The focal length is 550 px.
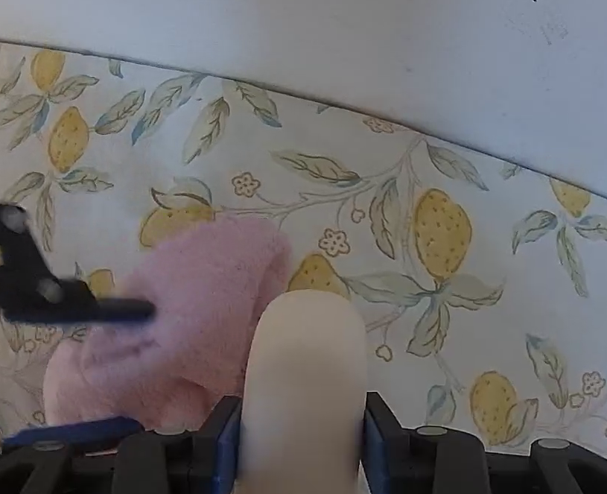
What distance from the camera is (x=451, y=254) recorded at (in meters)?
0.284

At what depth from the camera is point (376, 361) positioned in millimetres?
275

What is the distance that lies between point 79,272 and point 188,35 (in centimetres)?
14.3

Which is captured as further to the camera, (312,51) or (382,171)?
(382,171)

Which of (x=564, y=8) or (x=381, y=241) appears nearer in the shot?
(x=564, y=8)

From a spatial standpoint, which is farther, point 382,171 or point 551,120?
point 382,171

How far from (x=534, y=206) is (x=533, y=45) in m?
0.110

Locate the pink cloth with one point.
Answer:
[201,303]

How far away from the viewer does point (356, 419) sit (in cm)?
11.3

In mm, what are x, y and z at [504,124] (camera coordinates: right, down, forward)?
(103, -64, 268)

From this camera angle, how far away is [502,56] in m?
0.217

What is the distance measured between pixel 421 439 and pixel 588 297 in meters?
0.223

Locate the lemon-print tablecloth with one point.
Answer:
[455,229]

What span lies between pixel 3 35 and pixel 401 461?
1.240 ft

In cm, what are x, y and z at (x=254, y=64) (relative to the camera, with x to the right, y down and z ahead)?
(-2.7, -10.0, 29.3)

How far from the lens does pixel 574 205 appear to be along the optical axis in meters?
0.288

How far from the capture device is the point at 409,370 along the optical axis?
273 millimetres

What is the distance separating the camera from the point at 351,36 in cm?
24.2

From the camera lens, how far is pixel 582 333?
10.60 inches
